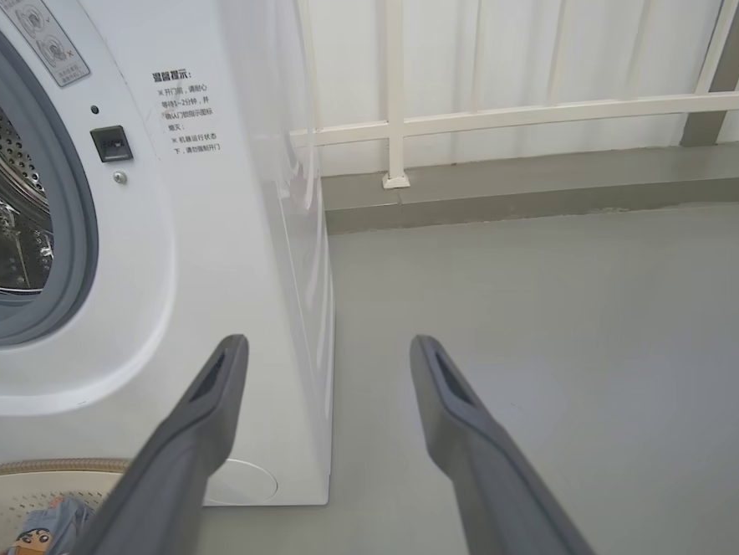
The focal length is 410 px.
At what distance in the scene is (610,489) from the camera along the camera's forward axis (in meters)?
0.52

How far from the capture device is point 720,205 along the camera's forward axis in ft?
3.53

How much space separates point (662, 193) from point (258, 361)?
112.3cm

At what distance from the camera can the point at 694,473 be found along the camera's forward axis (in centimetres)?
52.6

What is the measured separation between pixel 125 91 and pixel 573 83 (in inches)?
42.53

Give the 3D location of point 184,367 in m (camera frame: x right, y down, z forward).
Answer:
(-0.157, 0.077, 0.332)

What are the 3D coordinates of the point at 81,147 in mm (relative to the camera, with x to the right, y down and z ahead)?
(-183, -83, 239)

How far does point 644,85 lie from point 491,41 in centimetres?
39.6

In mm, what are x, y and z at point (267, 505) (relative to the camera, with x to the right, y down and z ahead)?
(-121, 271, 472)

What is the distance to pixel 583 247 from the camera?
3.160 ft

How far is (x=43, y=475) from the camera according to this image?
1.329 feet

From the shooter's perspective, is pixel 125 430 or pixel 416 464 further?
pixel 416 464

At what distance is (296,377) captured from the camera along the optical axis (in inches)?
13.61

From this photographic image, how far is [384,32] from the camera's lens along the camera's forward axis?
3.019ft

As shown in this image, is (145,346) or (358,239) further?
(358,239)

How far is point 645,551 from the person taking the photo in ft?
1.50

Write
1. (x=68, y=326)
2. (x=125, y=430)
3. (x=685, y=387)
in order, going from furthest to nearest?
(x=685, y=387), (x=125, y=430), (x=68, y=326)

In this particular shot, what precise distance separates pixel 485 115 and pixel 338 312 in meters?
0.59

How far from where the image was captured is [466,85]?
39.89 inches

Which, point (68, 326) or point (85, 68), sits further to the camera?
point (68, 326)

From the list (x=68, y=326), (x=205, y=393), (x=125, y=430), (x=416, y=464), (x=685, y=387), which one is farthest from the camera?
(x=685, y=387)

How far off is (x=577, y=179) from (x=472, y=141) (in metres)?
0.28

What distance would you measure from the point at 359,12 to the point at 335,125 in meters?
0.25
